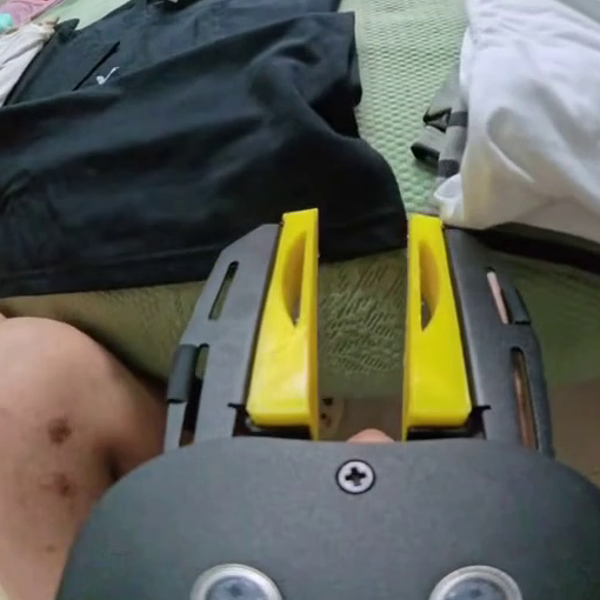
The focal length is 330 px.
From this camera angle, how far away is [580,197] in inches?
4.12

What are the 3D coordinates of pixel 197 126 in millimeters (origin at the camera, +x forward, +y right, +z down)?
(234, -88, -132)

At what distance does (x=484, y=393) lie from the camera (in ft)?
0.20

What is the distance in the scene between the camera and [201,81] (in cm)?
25.8

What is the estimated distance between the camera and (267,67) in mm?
218

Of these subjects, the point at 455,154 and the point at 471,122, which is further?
the point at 455,154

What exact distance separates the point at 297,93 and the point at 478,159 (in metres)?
0.15

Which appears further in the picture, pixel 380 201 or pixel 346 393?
pixel 346 393

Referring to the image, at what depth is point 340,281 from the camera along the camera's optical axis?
18.9cm

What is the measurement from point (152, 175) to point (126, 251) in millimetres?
60

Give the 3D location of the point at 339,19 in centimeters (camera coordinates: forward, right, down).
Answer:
(22.9, 2.5, -25.5)

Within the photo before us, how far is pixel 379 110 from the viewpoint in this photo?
200 millimetres

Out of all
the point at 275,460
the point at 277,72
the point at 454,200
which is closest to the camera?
the point at 275,460

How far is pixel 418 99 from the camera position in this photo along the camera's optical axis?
198 mm

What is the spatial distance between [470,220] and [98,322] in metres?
0.28

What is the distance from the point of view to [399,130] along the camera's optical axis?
0.629 feet

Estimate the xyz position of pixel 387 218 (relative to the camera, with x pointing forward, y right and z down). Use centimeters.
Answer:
(17.4, 4.9, -4.5)

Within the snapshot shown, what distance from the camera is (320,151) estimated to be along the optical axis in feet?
0.60

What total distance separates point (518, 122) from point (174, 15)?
487mm

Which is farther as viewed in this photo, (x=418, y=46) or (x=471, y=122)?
(x=418, y=46)

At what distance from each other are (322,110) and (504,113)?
0.13 m

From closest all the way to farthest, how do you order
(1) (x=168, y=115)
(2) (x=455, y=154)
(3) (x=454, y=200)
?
(3) (x=454, y=200)
(2) (x=455, y=154)
(1) (x=168, y=115)
